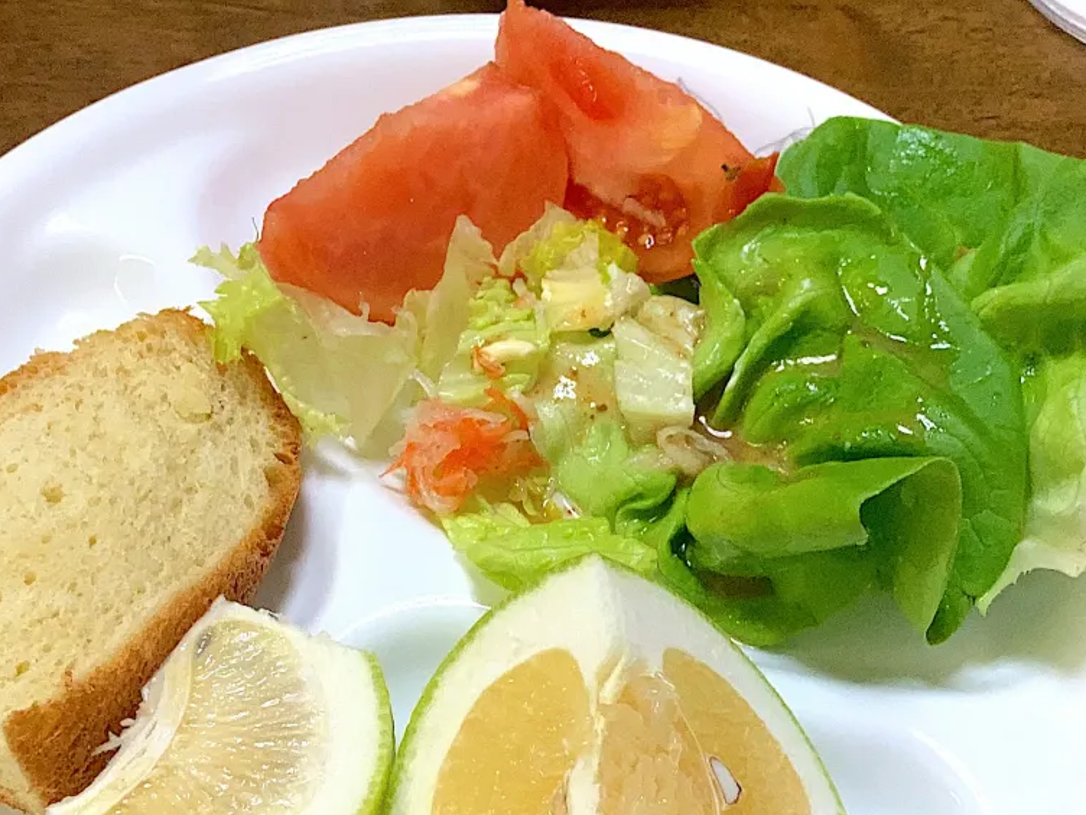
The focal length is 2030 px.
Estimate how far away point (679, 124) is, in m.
0.425
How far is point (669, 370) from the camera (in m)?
0.414
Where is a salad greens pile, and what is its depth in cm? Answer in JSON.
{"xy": [760, 386], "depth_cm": 40.6}
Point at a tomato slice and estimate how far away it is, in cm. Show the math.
Location: (418, 192)
Opposite edges: (273, 273), (553, 117)
Span in the image = sqrt((553 - 273)^2 + (273 - 117)^2) = 321 px
Real span ≈ 6.8 cm
Distance from the camera = focal length * real span / span in the image = 2030 * 6.8 / 321 = 43.0 cm
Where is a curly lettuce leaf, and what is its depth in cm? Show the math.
Location: (864, 390)
Opposite edges: (769, 195), (972, 603)
Span in the image = sqrt((972 - 769)^2 + (603 - 195)^2) = 456 px
Real span ≈ 8.9 cm
Distance from the camera = focal length * real span / span in the image = 2030 * 8.9 / 456 = 39.6 cm
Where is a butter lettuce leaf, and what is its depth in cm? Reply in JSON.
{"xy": [1017, 296], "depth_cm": 39.8}
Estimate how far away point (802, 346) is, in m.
0.404
